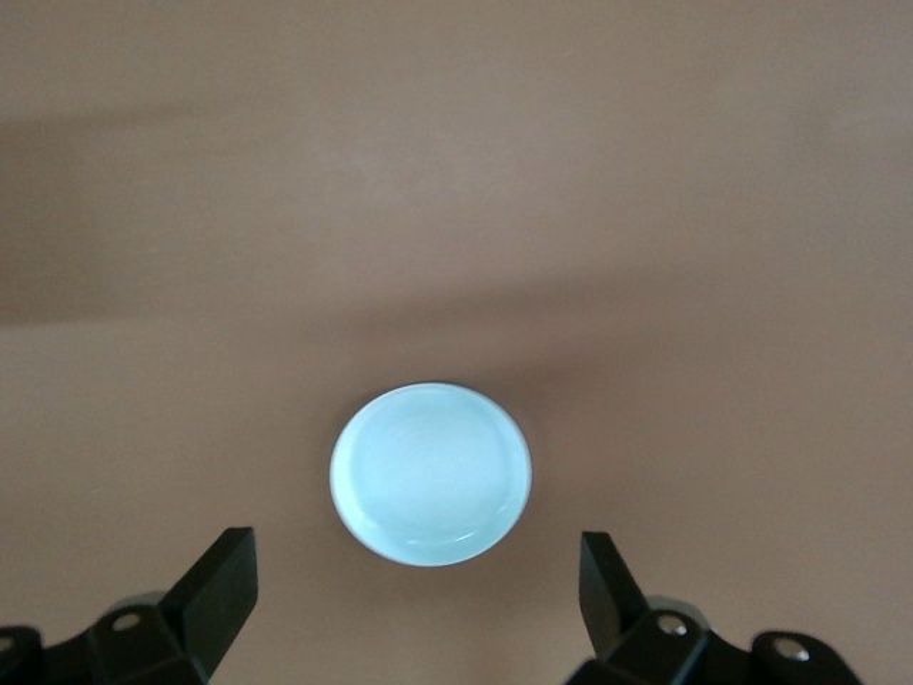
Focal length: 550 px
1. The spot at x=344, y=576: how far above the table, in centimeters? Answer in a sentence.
Its height is 0.0 cm.
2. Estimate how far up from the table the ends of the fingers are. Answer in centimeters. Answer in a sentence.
The drop is 35.0 cm.
